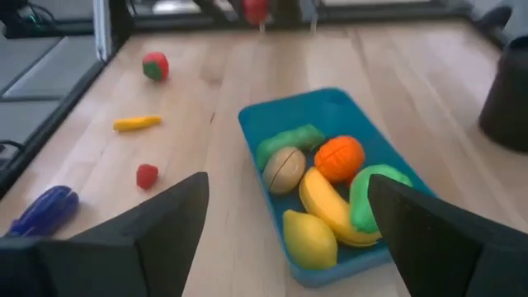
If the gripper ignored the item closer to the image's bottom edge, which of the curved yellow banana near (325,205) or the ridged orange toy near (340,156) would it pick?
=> the ridged orange toy
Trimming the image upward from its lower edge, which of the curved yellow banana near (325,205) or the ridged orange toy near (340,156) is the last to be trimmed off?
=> the ridged orange toy
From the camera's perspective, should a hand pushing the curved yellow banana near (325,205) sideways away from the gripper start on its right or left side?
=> left
